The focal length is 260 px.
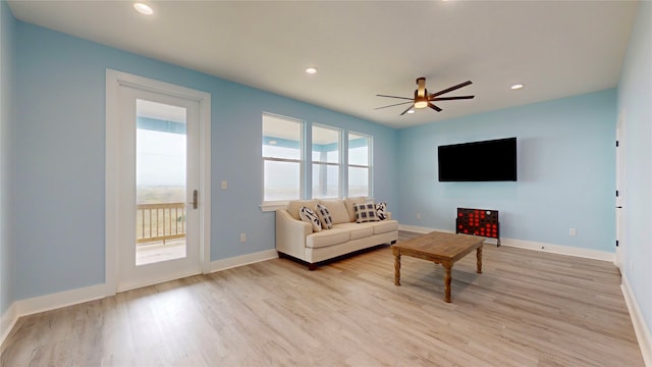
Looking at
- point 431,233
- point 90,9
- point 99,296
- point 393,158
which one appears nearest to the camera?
point 90,9

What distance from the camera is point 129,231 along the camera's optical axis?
296 cm

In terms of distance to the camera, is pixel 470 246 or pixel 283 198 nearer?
pixel 470 246

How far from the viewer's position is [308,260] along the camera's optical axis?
360 cm

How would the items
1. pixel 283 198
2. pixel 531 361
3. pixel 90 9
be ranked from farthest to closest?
pixel 283 198 → pixel 90 9 → pixel 531 361

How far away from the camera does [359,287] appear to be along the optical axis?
2.99 metres

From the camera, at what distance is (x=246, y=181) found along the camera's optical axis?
3.91 metres

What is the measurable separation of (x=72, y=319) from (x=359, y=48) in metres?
3.70

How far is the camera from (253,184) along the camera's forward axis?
3.99 m

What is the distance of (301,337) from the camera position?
6.65ft

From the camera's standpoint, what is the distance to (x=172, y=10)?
2229mm

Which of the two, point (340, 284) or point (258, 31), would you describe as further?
point (340, 284)

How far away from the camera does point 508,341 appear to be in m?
1.98

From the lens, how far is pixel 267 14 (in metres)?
2.27

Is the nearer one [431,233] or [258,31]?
[258,31]

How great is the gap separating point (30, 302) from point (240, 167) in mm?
2433

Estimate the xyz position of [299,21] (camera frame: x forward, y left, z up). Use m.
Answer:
(2.36, 0.24, 1.45)

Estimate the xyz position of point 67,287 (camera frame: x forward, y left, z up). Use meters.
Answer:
(2.55, 2.50, -1.01)

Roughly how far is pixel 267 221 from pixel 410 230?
3881mm

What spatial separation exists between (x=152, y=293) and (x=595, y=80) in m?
6.29

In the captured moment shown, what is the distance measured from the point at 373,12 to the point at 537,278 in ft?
11.8

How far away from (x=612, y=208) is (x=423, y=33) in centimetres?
422

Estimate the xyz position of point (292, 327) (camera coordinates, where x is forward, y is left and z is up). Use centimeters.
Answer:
(217, 27, -119)
